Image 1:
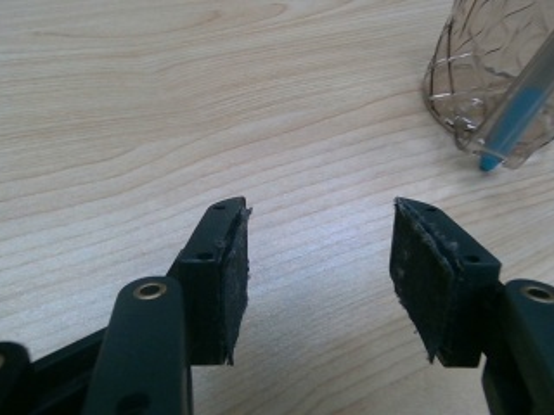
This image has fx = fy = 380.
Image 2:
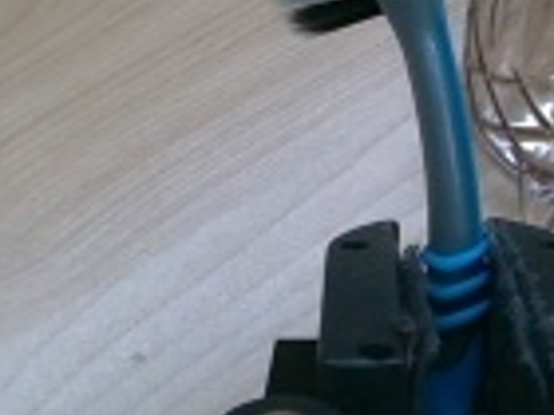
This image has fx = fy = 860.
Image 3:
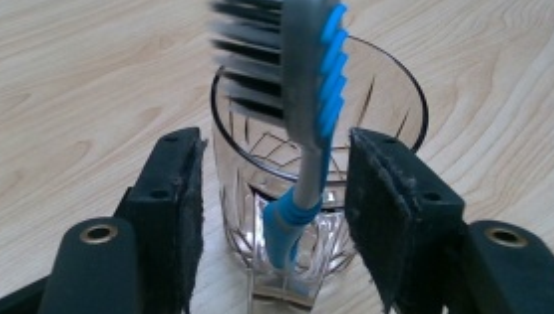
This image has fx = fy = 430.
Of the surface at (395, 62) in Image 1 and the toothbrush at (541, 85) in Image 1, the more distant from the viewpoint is the surface at (395, 62) in Image 1.
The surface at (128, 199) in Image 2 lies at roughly twenty-three centimetres from the camera.
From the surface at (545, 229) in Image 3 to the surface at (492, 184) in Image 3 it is three centimetres.
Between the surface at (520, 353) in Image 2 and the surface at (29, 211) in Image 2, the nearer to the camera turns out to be the surface at (520, 353) in Image 2.
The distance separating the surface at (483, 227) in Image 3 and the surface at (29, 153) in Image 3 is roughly twenty-five centimetres.
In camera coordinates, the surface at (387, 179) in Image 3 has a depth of nine centimetres.
